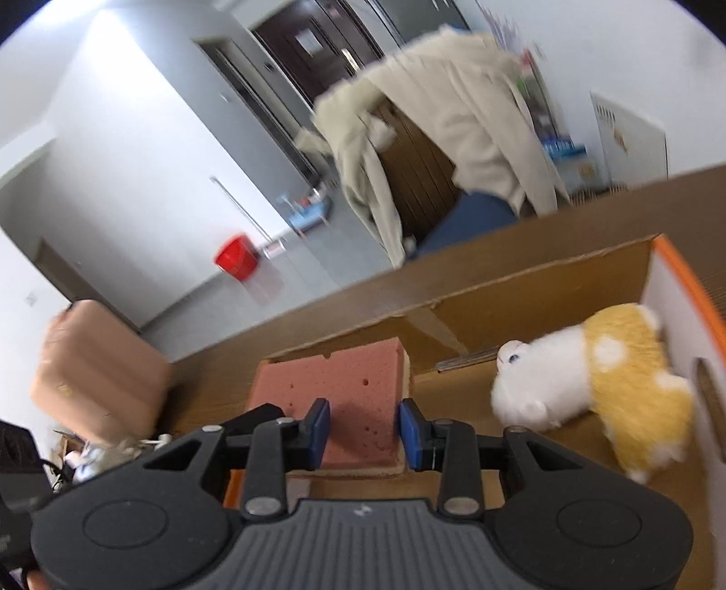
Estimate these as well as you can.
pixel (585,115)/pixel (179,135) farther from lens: pixel (179,135)
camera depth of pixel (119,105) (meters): 1.64
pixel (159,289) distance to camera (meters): 3.16
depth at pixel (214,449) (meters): 0.08
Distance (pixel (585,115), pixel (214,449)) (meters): 1.45
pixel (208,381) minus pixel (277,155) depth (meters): -2.25
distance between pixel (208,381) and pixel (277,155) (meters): 2.85
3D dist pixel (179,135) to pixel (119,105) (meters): 0.67
